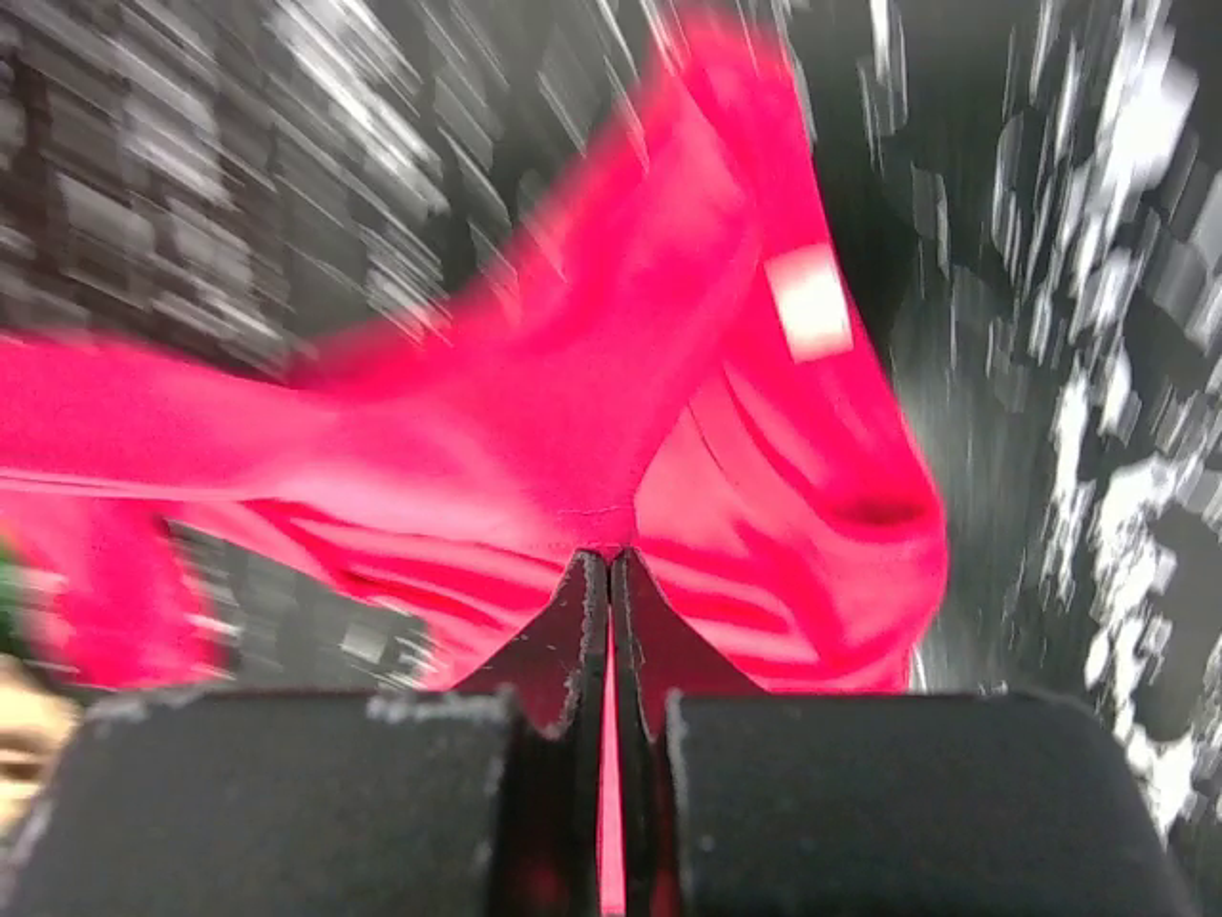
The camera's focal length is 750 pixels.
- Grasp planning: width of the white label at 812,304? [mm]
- 27 mm
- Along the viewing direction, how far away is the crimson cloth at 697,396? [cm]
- 33.4 cm
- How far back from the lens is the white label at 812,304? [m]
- 0.315 m
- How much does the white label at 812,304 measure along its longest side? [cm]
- 4.6 cm
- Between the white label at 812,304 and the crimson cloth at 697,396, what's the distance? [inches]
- 2.5 in
